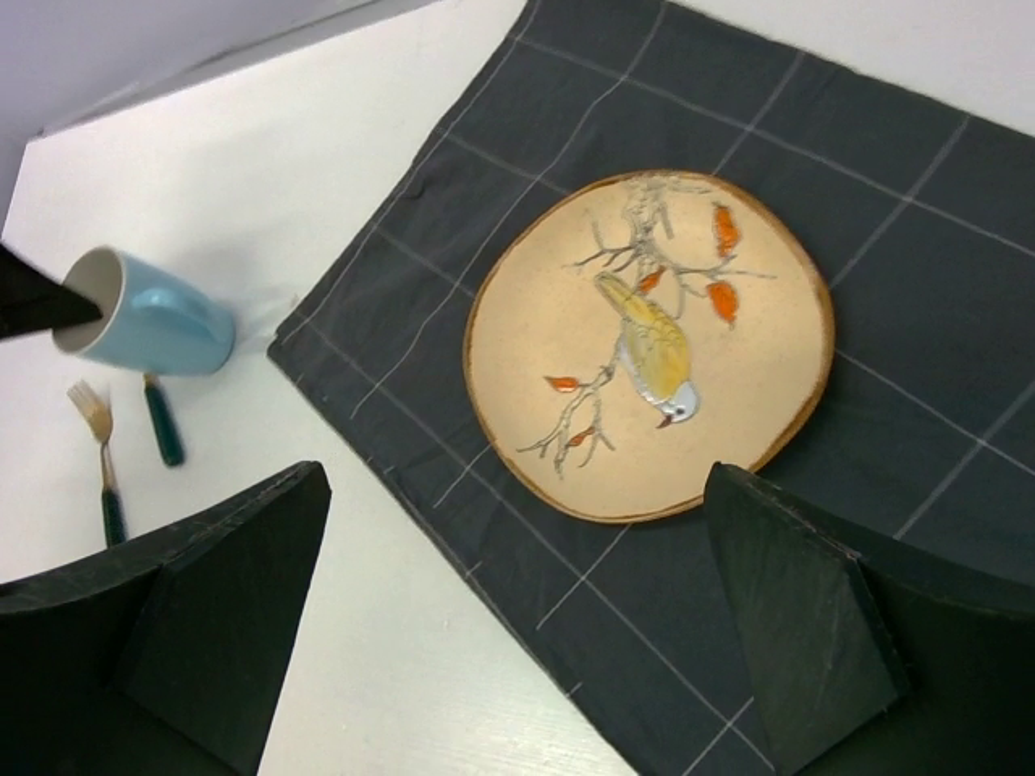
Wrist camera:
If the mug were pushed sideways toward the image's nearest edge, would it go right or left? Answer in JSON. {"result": "left"}
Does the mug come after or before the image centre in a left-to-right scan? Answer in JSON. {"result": "before"}
